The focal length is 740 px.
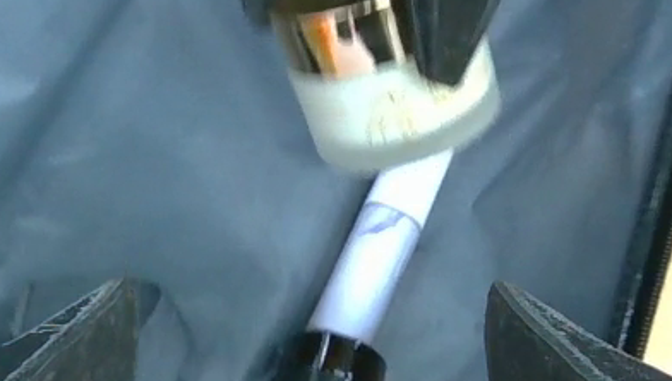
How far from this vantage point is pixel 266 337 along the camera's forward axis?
0.329m

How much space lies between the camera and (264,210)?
0.361 m

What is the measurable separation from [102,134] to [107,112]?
0.013 m

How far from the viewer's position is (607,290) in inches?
10.19

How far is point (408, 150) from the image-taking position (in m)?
0.193

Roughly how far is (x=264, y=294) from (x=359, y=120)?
16.5 centimetres

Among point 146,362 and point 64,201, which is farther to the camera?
point 64,201

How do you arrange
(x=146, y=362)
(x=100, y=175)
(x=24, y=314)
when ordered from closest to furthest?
1. (x=146, y=362)
2. (x=24, y=314)
3. (x=100, y=175)

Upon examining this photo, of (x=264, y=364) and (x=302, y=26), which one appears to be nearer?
(x=302, y=26)

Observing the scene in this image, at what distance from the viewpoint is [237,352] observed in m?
0.324

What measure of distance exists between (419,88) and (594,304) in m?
0.125

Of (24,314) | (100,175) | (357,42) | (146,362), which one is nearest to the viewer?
(357,42)

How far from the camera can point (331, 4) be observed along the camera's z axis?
18.1cm

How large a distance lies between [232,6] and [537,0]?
0.173m

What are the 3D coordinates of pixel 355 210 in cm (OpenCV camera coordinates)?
(0.9, 1.0, 36.5)

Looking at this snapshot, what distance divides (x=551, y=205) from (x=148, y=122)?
20.5cm

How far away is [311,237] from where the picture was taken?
0.351 meters

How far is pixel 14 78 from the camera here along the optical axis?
1.343 ft

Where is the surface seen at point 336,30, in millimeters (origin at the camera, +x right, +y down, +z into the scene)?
(0, -38, 179)

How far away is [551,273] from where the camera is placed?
308 millimetres

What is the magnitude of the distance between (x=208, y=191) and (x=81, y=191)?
6.3 cm

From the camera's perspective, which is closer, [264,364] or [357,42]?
[357,42]

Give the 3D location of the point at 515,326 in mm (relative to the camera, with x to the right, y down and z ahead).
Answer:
(31, 24, 128)
